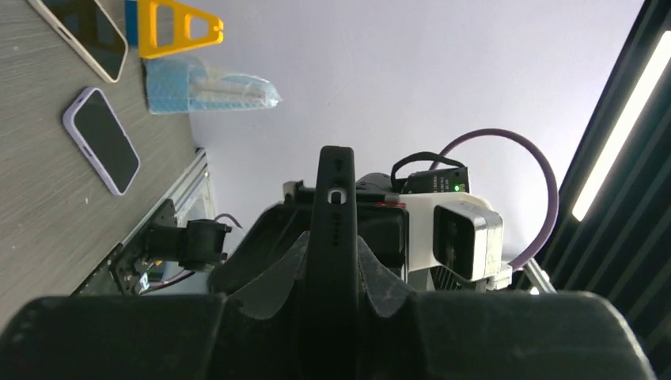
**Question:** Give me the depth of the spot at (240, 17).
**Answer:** Looks like 0.701 meters.

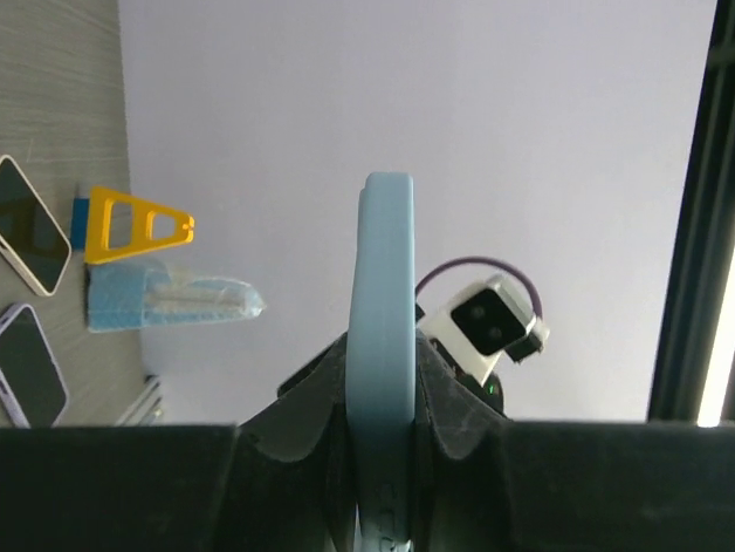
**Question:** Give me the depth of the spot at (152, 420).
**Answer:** Looks like 0.897 meters.

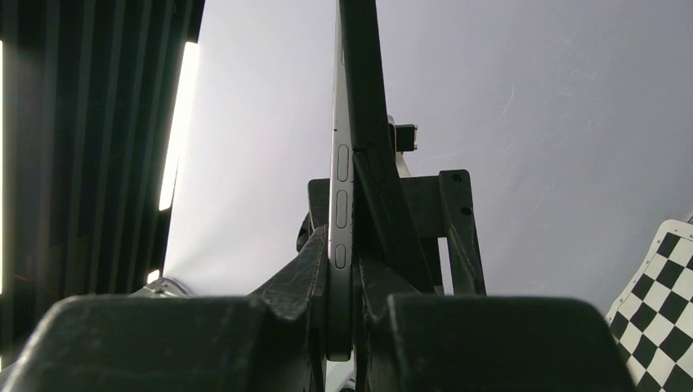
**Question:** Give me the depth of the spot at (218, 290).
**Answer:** Looks like 0.901 meters.

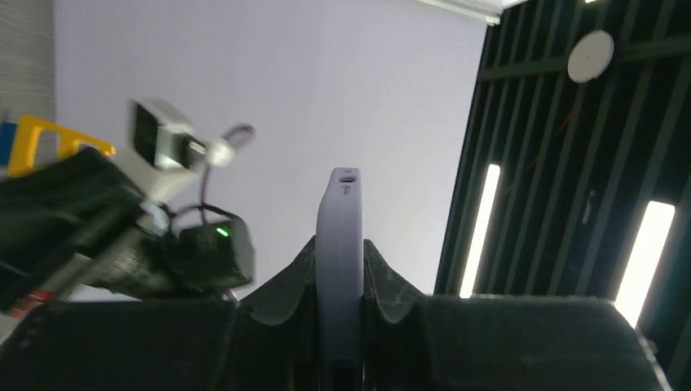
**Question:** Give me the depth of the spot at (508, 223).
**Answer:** Looks like 2.309 meters.

